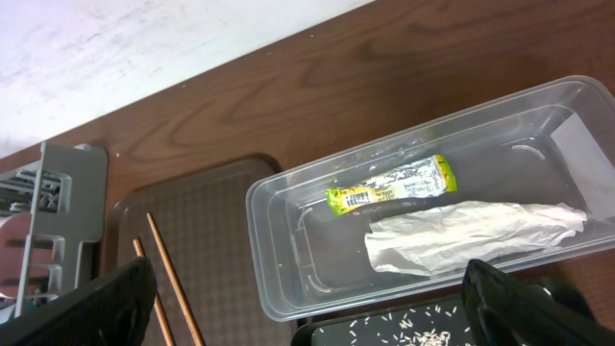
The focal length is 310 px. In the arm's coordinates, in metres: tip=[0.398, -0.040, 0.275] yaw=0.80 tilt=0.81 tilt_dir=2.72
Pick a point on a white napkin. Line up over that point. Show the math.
White napkin: pixel (424, 243)
Spot straight below the gripper: (390, 279)
Offset right in the image: about 0.038 m
Offset up in the image: about 0.036 m
Image right, in the arm's axes = (cos(yaw), sin(yaw)) = (cos(0.80), sin(0.80)) = (0.697, 0.717)
Image up, in the arm's axes = (-sin(yaw), cos(yaw)) = (-0.717, 0.697)
Move = offset right * image right + offset up * image up = 0.038 * (0.697, 0.717) + 0.036 * (-0.717, 0.697) = (0.001, 0.052) m
Goal = tip + move = (0.398, -0.040) + (0.001, 0.052) = (0.399, 0.012) m
Distance to move = sqrt(0.001^2 + 0.052^2) = 0.052 m
Already lined up (within 0.02 m)? 0.052 >= 0.02, so no
